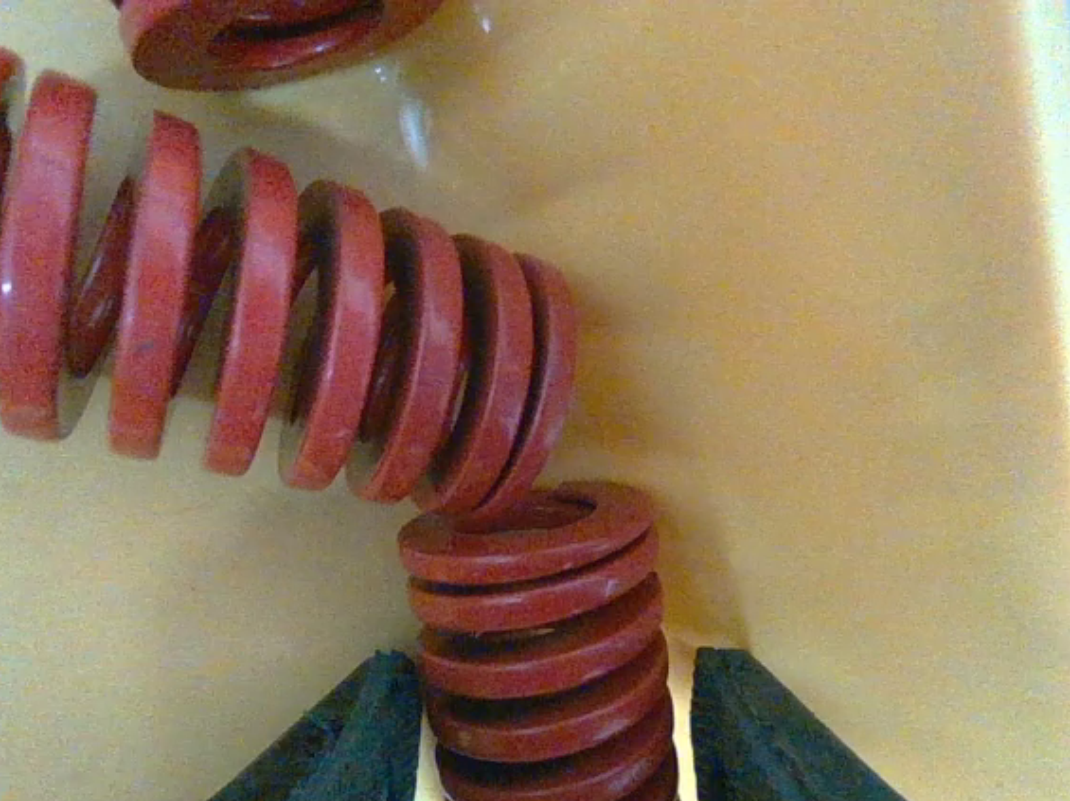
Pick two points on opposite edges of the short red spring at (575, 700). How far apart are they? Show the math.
Physical size ≈ 2.8 cm
Endpoints: (429, 713), (666, 692)
Apparent size = √((666 − 429)² + (713 − 692)²) = 238 px
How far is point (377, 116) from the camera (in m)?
0.088
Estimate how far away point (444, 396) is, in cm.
6.9
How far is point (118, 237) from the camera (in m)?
0.060
